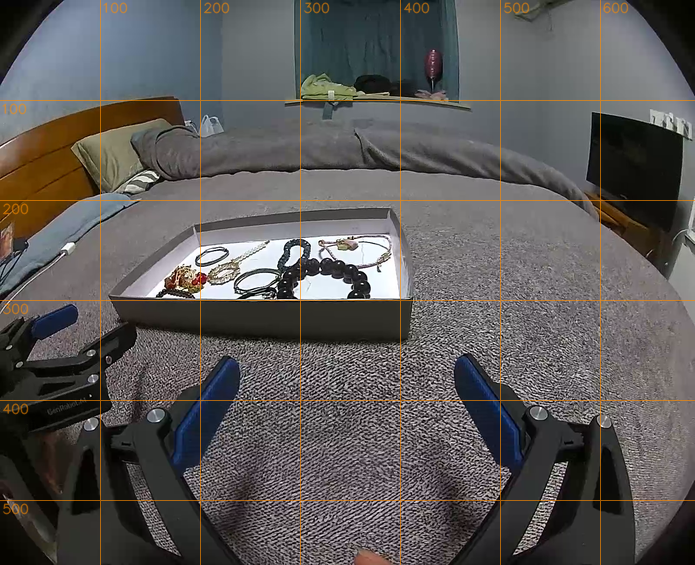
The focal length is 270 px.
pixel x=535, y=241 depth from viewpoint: 316 millimetres
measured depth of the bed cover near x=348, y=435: 137 millimetres
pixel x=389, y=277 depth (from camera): 250 millimetres
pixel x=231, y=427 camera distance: 139 millimetres
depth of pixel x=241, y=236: 352 millimetres
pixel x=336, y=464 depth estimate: 125 millimetres
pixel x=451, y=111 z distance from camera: 1810 millimetres
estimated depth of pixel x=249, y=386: 153 millimetres
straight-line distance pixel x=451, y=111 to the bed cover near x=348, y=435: 2479 millimetres
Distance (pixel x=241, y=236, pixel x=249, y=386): 254 millimetres
